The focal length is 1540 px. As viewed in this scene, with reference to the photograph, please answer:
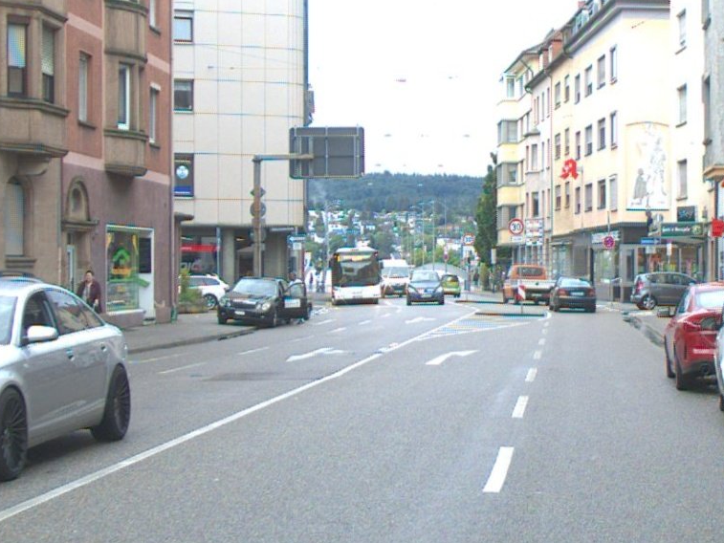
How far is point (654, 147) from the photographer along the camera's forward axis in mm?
76261

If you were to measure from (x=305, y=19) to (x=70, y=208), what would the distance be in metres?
38.3

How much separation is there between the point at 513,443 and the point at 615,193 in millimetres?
64389

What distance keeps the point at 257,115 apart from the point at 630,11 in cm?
1927

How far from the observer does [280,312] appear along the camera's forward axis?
49178 millimetres

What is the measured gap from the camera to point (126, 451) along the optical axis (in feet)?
44.8

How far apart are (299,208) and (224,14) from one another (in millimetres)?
9332

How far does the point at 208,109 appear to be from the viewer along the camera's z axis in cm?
7216

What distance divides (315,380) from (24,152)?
1289cm

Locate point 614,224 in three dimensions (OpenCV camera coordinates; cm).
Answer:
(1305, -233, 7904)

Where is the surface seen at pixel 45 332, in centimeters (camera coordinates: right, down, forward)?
(-251, 46, 1246)

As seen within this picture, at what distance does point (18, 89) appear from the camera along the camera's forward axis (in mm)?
34345

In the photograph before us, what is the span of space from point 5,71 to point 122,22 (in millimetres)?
8157

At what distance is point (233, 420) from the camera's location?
16.7m

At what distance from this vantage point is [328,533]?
9.33m

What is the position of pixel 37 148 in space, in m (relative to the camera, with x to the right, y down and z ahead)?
(-6.91, -2.51, 33.53)

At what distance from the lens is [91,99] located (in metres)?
39.7

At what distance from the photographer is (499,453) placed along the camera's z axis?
13457 mm
